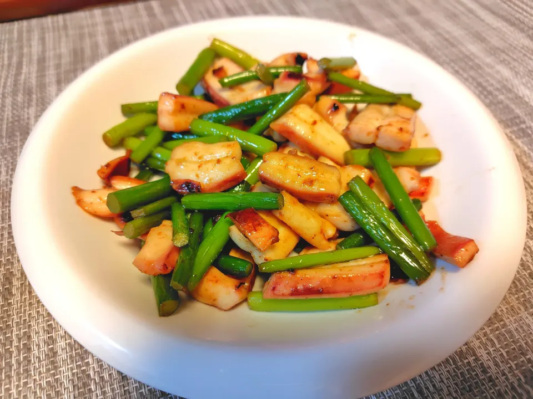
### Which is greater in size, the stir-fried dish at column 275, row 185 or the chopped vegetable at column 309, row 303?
the stir-fried dish

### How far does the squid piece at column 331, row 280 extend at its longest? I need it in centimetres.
4.6cm

